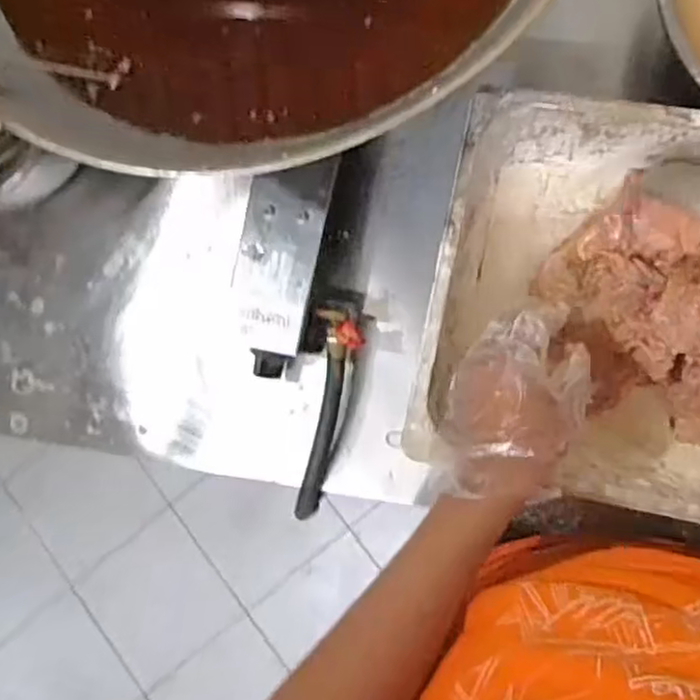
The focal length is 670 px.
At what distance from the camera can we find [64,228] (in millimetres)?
804

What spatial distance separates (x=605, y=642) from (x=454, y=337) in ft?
1.010

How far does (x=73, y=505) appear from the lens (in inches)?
67.70

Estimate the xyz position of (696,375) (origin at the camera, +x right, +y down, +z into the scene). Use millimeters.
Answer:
(310, 22, 549)

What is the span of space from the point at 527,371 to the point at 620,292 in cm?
17.0

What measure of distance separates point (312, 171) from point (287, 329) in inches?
6.21

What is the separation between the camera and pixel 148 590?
1.665 meters

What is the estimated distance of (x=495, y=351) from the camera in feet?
1.697

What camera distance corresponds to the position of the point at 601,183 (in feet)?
2.038

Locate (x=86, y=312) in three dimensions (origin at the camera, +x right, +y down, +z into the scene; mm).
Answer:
(-286, -43, 814)

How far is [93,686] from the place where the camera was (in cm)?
165.6

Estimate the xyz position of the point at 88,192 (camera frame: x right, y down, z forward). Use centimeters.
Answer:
(-28.4, -18.0, 81.1)

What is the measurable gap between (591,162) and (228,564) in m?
1.243

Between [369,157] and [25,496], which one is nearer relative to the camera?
[369,157]

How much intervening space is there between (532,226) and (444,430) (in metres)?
0.245

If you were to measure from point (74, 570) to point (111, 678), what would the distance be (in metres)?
0.259

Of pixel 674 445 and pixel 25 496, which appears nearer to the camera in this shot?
pixel 674 445

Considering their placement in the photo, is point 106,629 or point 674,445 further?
point 106,629

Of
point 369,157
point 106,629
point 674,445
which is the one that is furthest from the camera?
point 106,629

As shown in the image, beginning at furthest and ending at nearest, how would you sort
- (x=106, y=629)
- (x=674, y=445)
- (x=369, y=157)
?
(x=106, y=629), (x=369, y=157), (x=674, y=445)

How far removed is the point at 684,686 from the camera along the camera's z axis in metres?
0.284

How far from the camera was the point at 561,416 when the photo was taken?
1.599ft

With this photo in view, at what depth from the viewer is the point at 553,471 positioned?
19.02 inches
